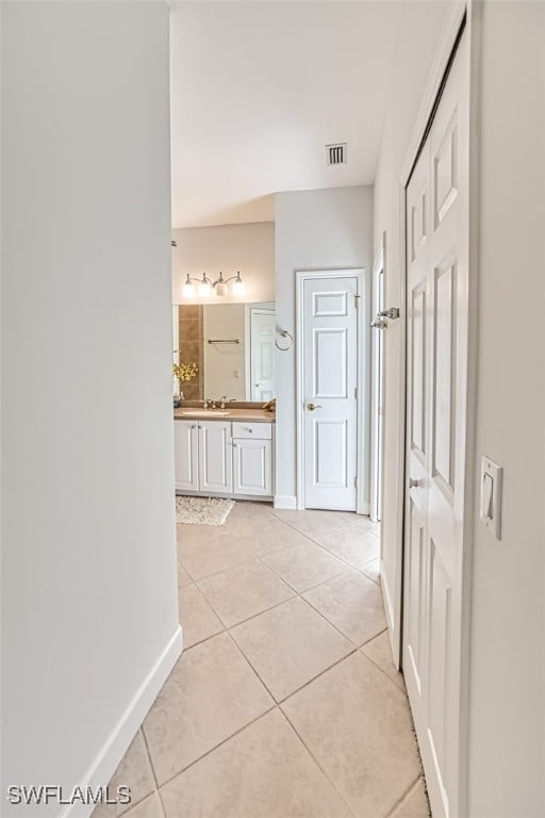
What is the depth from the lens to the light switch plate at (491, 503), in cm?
74.7
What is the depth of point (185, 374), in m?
4.500
